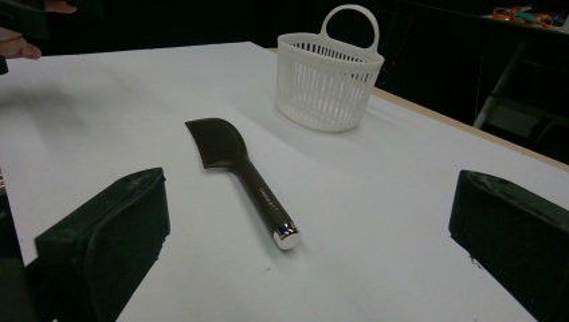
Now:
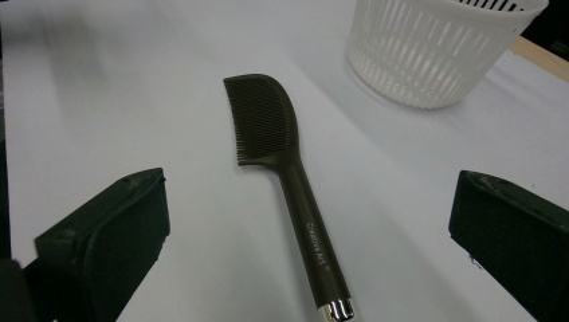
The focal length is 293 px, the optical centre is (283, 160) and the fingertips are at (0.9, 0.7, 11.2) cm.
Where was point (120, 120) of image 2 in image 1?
[101, 150]
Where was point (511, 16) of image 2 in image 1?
[363, 65]
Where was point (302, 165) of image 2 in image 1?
[251, 163]
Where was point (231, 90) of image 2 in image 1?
[192, 128]
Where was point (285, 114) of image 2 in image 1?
[234, 136]
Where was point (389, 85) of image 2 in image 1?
[306, 119]
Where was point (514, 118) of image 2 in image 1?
[392, 134]
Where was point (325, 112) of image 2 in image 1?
[264, 137]
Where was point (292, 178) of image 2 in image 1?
[245, 169]
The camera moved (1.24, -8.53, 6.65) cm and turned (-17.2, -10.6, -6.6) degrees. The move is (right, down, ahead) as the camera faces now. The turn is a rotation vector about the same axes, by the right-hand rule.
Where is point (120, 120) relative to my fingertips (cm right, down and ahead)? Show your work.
Match in image 1: (101, 150)
Lens distortion: small
Corrected for the turn = (101, 150) rotated by (17.2, 10.6, 6.6) degrees = (168, 46)
Parallax in y = 46 - 120 = -74 px
Pixels from centre = 46 - 160 = -114 px
Depth = (focal length * move down - pixels from centre * move ahead) / parallax = (293 * (-8.53) - (-114) * 6.65) / (-74) = (-2499.29 - (-758.1)) / (-74) = -1741.19 / (-74) = 23.5 cm
Right of the camera ≈ -13.3 cm
Down from the camera ≈ -3.3 cm
Offset = (right, down, depth) - fingertips = (-13.3, -3.3, 23.5) - (0.9, 0.7, 11.2) = (-14.2, -4.0, 12.3) cm
Would the fingertips close on that exact spot? no
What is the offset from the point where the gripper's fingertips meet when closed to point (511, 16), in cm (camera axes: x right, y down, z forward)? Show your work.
Match in image 1: (363, 65)
Lens distortion: small
Corrected for the turn = (363, 65) rotated by (17.2, 10.6, 6.6) degrees = (464, -43)
Parallax in y = -43 - 16 = -59 px
Pixels from centre = -43 - 160 = -203 px
Depth = (focal length * move down - pixels from centre * move ahead) / parallax = (293 * (-8.53) - (-203) * 6.65) / (-59) = (-2499.29 - (-1349.95)) / (-59) = -1149.34 / (-59) = 19.5 cm
Right of the camera ≈ 15.4 cm
Down from the camera ≈ -9.7 cm
Offset = (right, down, depth) - fingertips = (15.4, -9.7, 19.5) - (0.9, 0.7, 11.2) = (14.5, -10.4, 8.3) cm
Would the fingertips close on that exact spot? no
